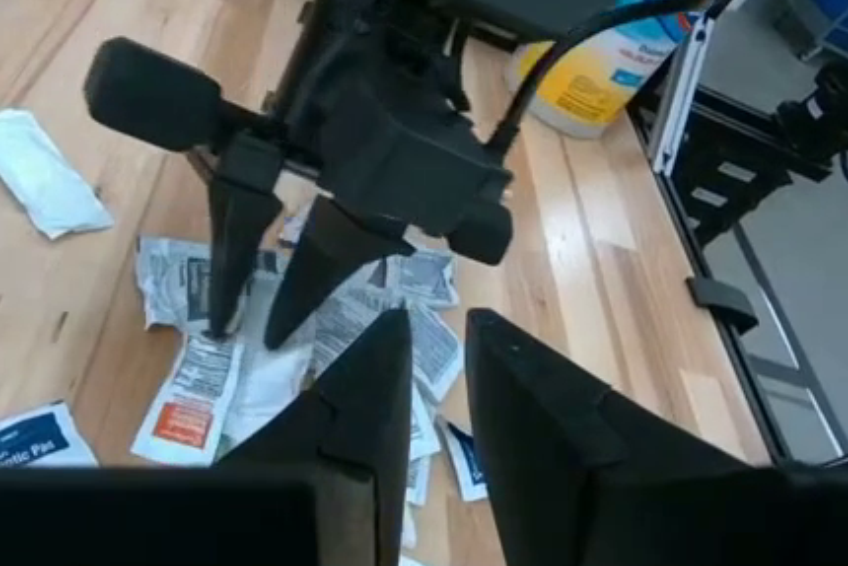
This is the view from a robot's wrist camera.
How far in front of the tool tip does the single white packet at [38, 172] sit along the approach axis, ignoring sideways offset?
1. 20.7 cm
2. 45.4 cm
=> 1. 20.7 cm
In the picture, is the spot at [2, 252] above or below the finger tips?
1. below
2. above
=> 2. above
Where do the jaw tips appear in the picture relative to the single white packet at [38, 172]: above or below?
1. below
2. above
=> 1. below
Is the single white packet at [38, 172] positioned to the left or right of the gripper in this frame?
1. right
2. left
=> 2. left
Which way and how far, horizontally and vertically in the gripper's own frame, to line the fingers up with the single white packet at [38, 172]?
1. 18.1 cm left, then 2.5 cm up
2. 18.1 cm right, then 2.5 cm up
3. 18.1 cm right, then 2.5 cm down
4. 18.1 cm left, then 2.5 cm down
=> 4. 18.1 cm left, then 2.5 cm down
